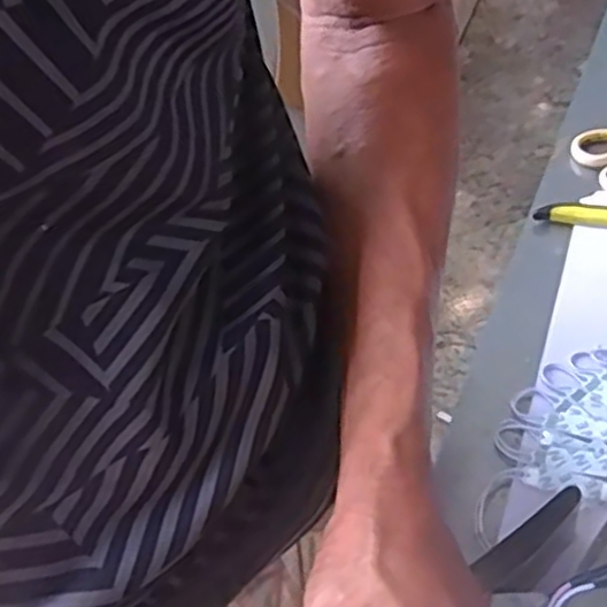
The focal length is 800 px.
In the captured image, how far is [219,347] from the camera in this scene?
293mm

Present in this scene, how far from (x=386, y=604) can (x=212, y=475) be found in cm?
8.1

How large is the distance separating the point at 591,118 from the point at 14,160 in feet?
1.955

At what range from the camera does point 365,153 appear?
36.4cm

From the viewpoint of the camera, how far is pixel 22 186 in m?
0.217

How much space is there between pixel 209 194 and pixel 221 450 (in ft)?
0.318

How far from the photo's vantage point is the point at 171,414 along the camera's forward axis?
282 millimetres

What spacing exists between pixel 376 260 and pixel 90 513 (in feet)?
0.487

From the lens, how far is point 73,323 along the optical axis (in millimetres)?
263

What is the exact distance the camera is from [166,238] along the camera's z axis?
26.8 centimetres

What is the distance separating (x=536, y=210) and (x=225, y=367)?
1.349 ft

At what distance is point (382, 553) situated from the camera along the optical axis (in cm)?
30.5

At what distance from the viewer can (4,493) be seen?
268 mm

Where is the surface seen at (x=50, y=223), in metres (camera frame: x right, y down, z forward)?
(-0.068, -0.022, 0.234)

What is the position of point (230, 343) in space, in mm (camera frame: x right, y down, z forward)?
(-24, 14, 295)

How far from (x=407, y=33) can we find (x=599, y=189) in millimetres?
350

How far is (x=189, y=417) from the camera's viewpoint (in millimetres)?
286

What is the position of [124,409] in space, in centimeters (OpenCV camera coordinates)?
(-5.6, 3.4, 27.2)
